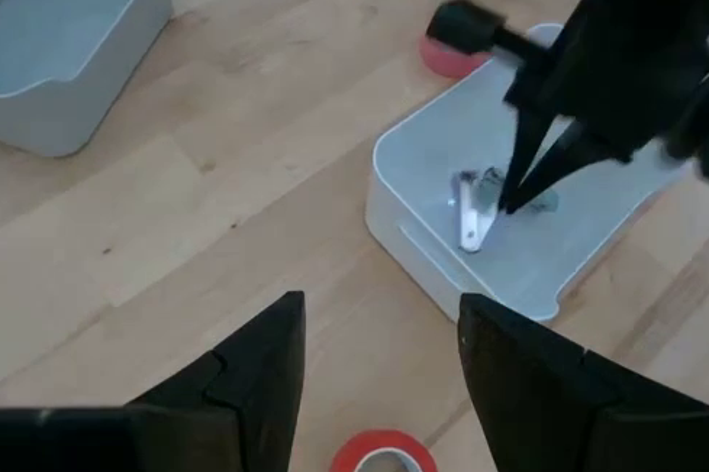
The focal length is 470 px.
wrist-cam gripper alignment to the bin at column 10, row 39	266 millimeters to the left, 68 millimeters up
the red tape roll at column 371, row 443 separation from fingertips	191 millimeters
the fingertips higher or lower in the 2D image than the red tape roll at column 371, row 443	higher
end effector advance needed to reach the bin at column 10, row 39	295 millimeters
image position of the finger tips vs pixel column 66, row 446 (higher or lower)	higher
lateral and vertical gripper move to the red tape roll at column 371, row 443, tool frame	10 millimeters to the right, 154 millimeters down
